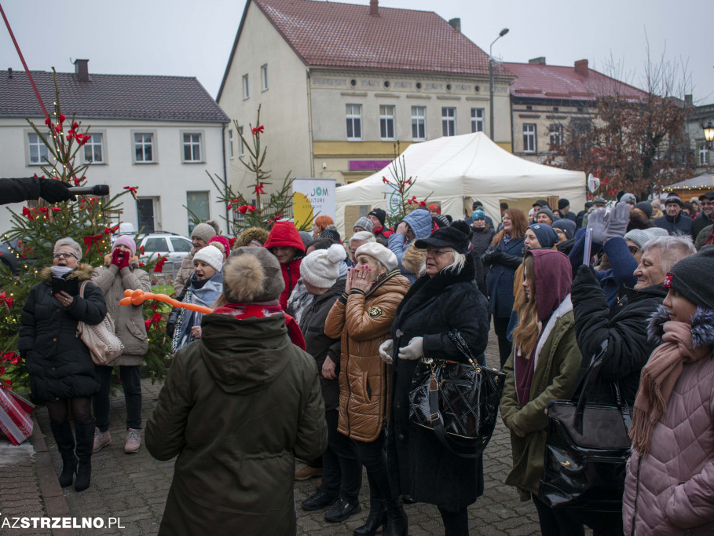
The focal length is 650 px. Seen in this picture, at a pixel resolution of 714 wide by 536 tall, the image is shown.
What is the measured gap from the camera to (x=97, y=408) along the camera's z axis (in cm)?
589

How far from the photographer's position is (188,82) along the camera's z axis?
37608 millimetres

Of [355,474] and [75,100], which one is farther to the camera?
[75,100]

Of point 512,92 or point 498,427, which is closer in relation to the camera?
point 498,427

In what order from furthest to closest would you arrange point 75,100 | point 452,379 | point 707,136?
point 75,100
point 707,136
point 452,379

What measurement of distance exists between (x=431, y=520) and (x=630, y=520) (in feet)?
6.62

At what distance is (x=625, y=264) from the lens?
3715 mm

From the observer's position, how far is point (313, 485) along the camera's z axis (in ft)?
16.9

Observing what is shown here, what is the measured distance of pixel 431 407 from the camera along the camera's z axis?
138 inches

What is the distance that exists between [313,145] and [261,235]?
2707 centimetres

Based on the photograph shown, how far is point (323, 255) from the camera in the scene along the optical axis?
4647 millimetres

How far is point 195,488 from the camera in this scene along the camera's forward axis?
264 cm

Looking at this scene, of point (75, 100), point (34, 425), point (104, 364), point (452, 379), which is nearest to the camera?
point (452, 379)

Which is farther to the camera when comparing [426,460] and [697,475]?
[426,460]

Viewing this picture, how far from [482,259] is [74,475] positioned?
4.96 m

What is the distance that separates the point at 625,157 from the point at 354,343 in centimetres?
2223

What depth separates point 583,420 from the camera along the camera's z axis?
2.85m

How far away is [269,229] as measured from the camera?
303 inches

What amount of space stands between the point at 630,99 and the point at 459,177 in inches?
727

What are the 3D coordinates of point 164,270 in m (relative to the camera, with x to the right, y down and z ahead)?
(-5.60, 0.08, 19.12)

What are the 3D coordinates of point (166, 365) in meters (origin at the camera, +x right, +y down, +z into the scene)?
(-2.05, 1.05, 7.08)

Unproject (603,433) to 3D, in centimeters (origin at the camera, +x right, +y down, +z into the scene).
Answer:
(107, 72, 283)

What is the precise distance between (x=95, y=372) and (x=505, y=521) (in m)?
3.28
